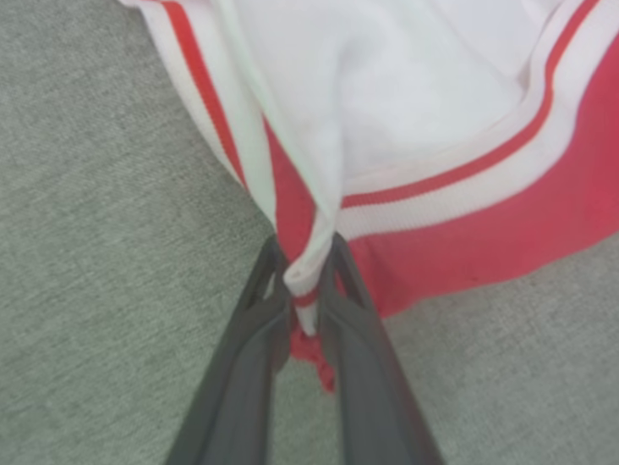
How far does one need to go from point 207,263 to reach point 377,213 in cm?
5.0

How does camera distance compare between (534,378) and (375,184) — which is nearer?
(375,184)

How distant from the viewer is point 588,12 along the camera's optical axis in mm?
120

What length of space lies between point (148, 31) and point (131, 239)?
0.060 m

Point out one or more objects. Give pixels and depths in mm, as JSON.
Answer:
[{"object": "white sleeve", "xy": [391, 75], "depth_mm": 110}]

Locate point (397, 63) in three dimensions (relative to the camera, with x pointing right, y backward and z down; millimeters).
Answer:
(24, -110, -46)

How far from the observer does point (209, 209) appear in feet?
0.387

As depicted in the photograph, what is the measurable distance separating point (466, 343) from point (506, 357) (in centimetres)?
1.5

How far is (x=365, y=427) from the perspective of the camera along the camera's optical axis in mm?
63

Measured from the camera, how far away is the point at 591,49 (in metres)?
0.120

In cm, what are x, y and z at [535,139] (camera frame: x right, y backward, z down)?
(6.6, -11.7, -2.7)

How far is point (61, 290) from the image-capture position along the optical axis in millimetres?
116

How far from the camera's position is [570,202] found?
0.122 m

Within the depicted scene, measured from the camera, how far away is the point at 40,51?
11.5 cm

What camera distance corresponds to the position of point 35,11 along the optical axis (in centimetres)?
11.5

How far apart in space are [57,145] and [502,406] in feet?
0.511
